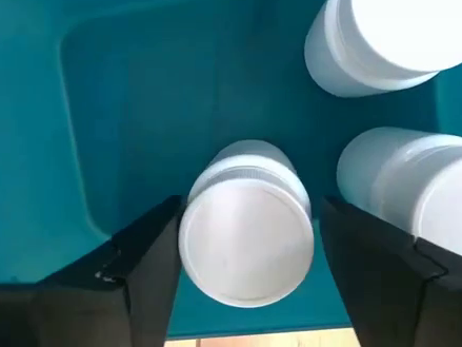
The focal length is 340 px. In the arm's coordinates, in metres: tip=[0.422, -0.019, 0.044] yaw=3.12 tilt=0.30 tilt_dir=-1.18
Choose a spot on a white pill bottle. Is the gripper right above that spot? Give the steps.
White pill bottle: pixel (245, 235)
Going straight down, the gripper lands at: (260, 214)
Gap right in the image ≈ -0.003 m
Gap up in the image ≈ 0.000 m
Image right, in the arm's axes = (cos(yaw), sin(yaw)) = (cos(3.12), sin(3.12)) = (-1.000, 0.022)
Image up, in the arm's axes = (-sin(yaw), cos(yaw)) = (-0.022, -1.000)
Move = gap right × image right + gap up × image up = -0.003 × (-1.000, 0.022) + 0.000 × (-0.022, -1.000) = (0.003, 0.000) m
Goal = tip + move = (0.422, -0.019) + (0.003, 0.000) = (0.425, -0.019) m
Length of the move = √(0.003² + 0.000²) = 0.003 m
Lined up (within 0.02 m)? 0.003 < 0.02, so yes
